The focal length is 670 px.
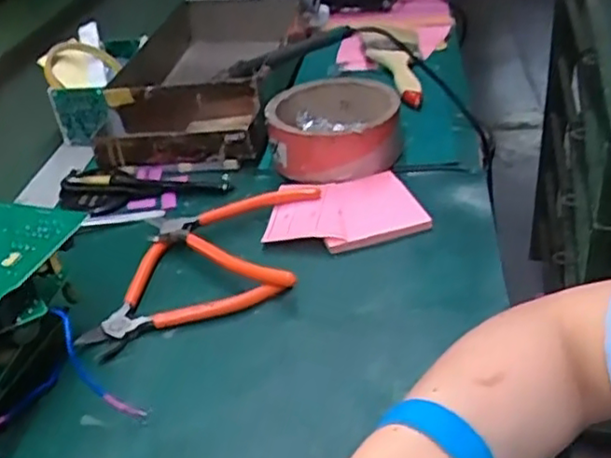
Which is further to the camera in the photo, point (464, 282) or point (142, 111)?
point (142, 111)

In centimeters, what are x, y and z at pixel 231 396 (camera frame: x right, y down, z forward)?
(-4.6, 10.5, 42.0)

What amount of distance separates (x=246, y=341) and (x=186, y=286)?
8.6cm

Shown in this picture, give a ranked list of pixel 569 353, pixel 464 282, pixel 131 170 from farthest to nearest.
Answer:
pixel 131 170 > pixel 464 282 > pixel 569 353

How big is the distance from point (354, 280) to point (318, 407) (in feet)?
0.368

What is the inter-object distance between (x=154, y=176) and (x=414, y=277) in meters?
0.276

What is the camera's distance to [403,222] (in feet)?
1.754

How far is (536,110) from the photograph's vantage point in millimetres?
2661

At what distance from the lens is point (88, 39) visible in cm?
73.6

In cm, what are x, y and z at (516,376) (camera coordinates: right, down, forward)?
(10.3, 7.2, 32.8)

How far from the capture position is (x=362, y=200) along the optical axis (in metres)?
0.568

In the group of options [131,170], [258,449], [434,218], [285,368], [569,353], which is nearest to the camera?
[569,353]

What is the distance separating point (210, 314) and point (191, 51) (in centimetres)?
59.1

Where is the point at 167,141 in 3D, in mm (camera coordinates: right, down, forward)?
(-128, -81, 620)

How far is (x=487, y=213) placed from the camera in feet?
1.749

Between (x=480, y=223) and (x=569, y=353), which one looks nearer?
(x=569, y=353)

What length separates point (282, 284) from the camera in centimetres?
47.4

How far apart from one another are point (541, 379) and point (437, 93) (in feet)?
1.290

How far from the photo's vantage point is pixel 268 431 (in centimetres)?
39.6

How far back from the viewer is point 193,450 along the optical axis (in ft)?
1.289

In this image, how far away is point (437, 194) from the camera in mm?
572

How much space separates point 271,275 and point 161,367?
0.098 metres
